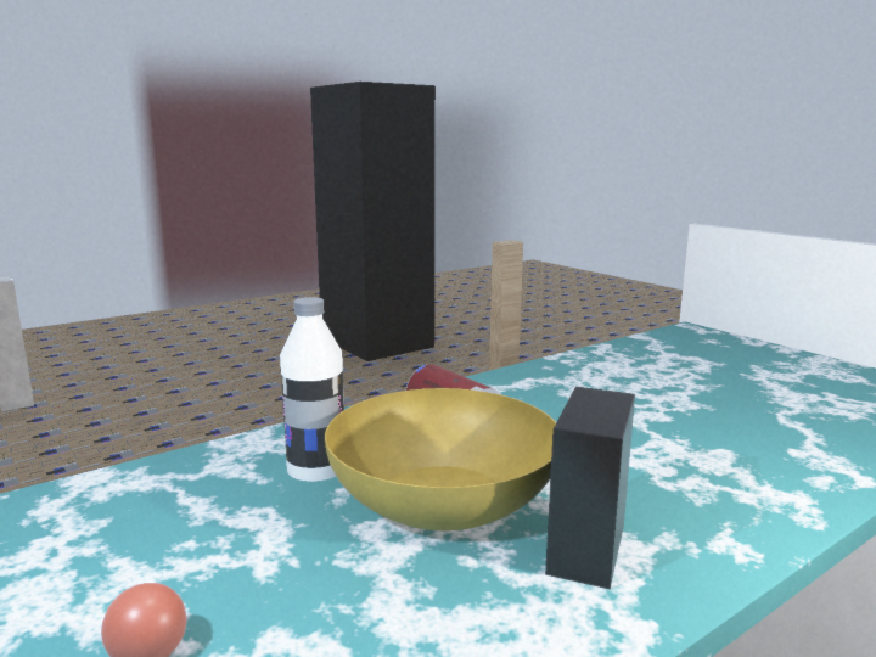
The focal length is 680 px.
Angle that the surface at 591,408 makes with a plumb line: 90°
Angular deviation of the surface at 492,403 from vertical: 9°
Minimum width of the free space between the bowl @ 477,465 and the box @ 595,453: 0.007 metres
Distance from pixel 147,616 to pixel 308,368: 0.287 metres
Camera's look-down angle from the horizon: 16°
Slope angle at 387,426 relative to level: 59°
